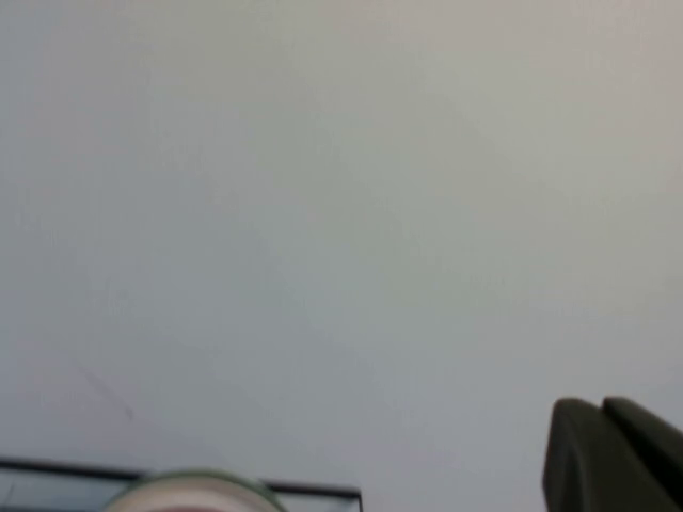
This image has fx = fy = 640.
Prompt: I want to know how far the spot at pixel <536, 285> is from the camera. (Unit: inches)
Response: Depth: 18.3 inches.

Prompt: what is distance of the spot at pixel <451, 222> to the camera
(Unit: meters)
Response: The depth is 0.451 meters.

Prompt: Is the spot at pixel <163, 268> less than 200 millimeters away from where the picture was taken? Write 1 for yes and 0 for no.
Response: 0

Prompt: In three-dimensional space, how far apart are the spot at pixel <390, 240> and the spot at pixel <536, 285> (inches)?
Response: Just about 4.4 inches.

